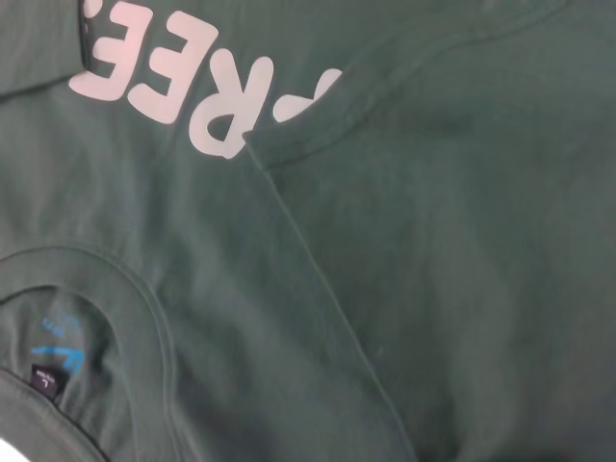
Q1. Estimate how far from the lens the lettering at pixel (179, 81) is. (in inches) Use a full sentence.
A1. The lettering at pixel (179, 81) lies at roughly 11.3 in from the camera.

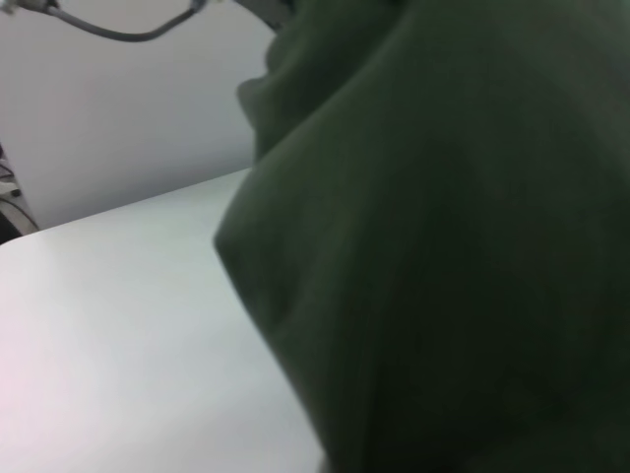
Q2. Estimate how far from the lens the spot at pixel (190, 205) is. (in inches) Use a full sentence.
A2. The spot at pixel (190, 205) lies at roughly 23.8 in from the camera.

